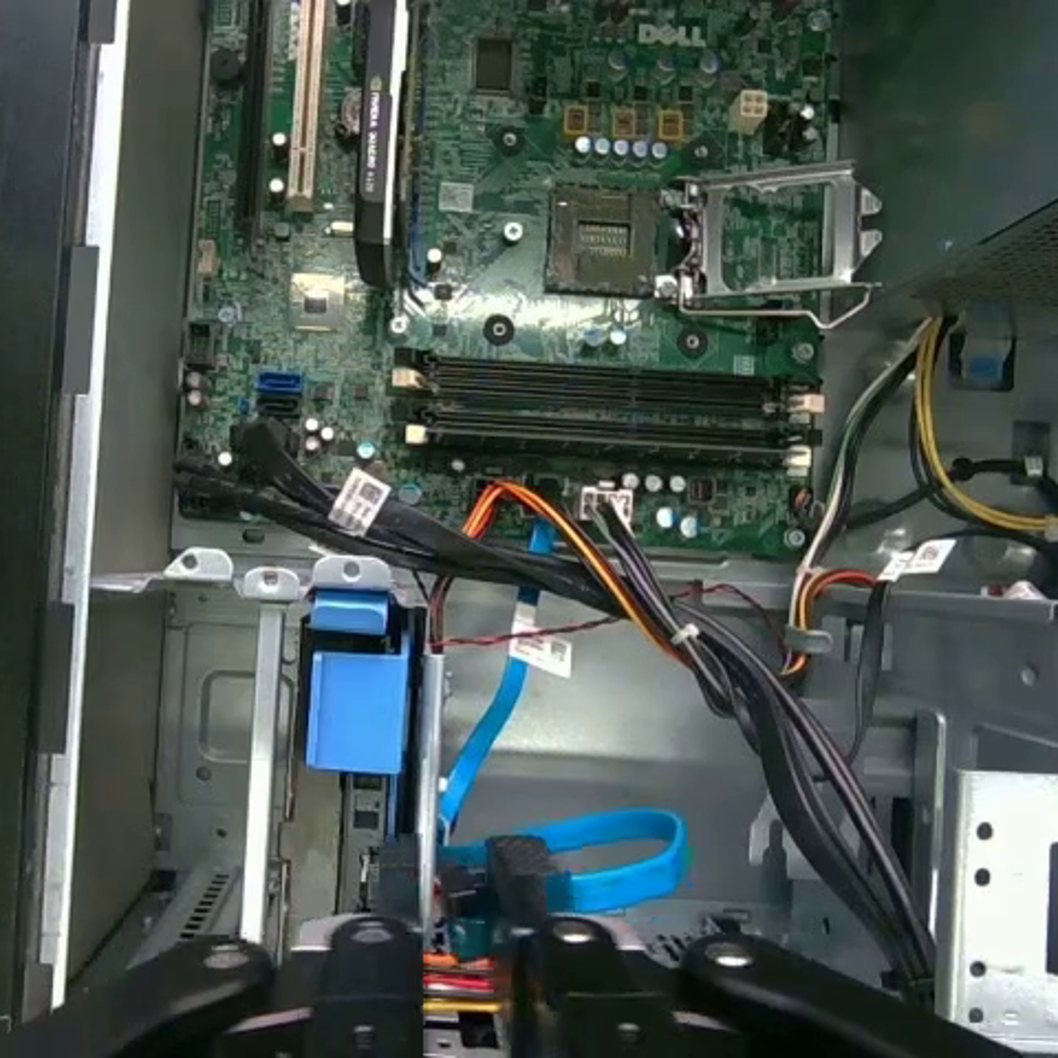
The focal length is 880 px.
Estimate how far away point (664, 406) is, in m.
0.330
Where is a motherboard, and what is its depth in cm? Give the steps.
Position in the image: (516, 236)
Edges: (196, 234), (847, 282)
Apparent size = sqrt((847 - 196)^2 + (282 - 234)^2) = 653 px
Physical size ≈ 24.2 cm
Distance = focal length * physical size / apparent size = 880 * 24.2 / 653 = 32.6 cm
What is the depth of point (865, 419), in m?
0.329
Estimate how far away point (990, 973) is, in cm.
18.9
